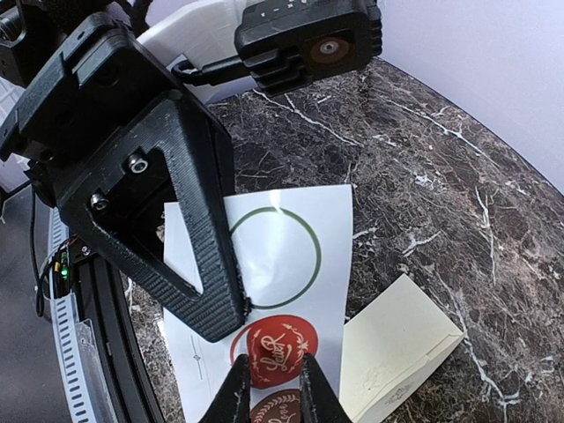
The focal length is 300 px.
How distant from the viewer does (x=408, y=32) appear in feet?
1.920

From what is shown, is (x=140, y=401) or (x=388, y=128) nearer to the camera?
(x=140, y=401)

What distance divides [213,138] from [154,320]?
302 mm

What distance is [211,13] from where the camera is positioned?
0.094 meters

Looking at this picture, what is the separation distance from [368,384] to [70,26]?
37.3 centimetres

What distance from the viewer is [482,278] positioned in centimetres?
32.0

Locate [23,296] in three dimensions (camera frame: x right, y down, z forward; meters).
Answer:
(-0.403, 0.136, 0.357)

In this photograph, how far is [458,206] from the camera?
39.1 cm

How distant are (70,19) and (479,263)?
46.8cm

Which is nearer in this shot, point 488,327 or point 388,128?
point 488,327

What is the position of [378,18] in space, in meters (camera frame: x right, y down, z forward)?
(0.037, -0.068, 0.086)

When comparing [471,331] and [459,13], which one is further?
[459,13]

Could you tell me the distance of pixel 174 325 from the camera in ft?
0.319

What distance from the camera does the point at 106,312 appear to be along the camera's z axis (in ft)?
1.127

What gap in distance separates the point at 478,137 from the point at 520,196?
15.2cm

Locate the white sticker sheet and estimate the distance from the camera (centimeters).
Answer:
(291,256), 9.4 centimeters

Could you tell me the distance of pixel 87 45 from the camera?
0.070 metres

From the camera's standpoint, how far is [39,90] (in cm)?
7.0
